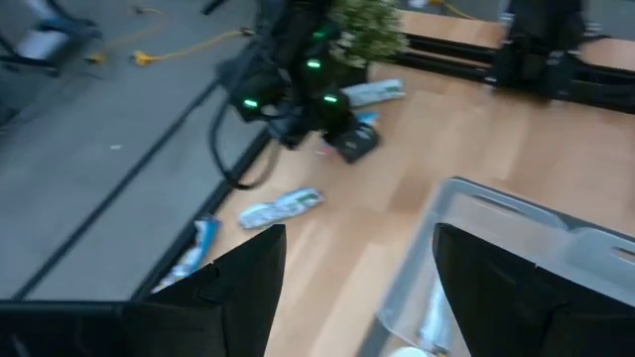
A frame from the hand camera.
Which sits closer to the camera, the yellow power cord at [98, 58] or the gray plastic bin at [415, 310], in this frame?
The gray plastic bin
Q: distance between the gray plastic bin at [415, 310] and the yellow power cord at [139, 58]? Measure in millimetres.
2872 millimeters
